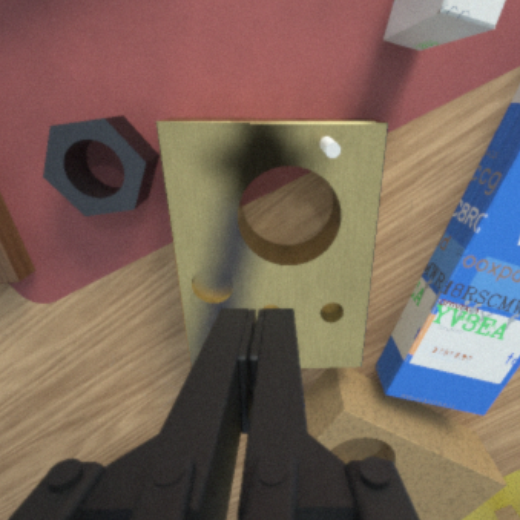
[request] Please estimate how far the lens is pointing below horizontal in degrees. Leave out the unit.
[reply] 65
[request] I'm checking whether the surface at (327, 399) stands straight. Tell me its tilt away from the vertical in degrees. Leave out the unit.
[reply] 0
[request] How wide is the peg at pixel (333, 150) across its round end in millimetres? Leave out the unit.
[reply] 5
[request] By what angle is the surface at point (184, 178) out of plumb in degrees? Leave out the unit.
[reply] 90
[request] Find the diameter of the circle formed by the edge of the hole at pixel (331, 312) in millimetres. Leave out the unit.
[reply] 12
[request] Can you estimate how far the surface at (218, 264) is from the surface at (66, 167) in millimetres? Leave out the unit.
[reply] 76
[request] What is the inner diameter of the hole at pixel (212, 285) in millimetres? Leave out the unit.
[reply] 20
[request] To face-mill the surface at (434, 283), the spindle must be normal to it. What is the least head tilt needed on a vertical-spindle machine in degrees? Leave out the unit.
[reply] 90
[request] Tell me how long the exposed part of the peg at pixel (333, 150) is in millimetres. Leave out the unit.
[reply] 19
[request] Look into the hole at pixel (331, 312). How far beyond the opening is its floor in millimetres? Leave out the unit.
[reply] 9
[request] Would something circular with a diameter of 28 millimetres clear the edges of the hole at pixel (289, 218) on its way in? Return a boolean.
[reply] true
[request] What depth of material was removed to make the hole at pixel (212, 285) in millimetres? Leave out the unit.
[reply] 4
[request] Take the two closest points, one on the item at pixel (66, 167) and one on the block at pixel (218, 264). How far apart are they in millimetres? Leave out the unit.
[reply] 8
